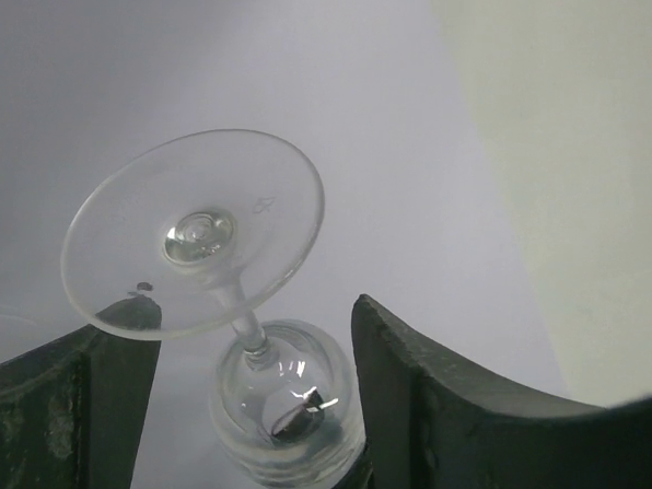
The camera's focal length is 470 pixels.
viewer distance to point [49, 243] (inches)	21.8
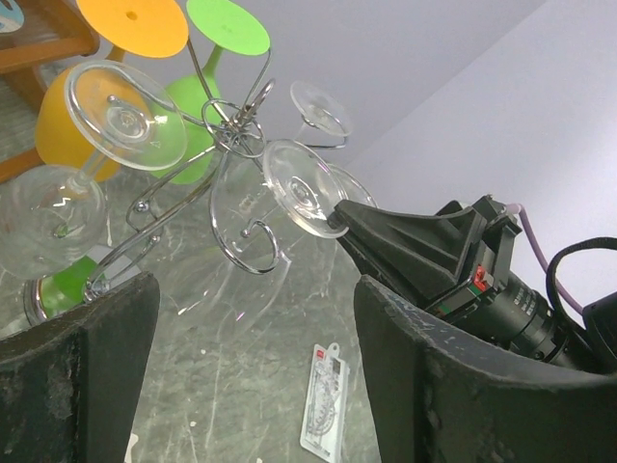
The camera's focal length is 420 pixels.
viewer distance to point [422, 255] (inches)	10.3
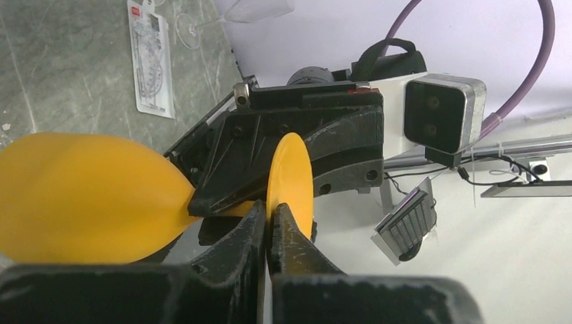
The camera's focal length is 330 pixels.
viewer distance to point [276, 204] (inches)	5.1
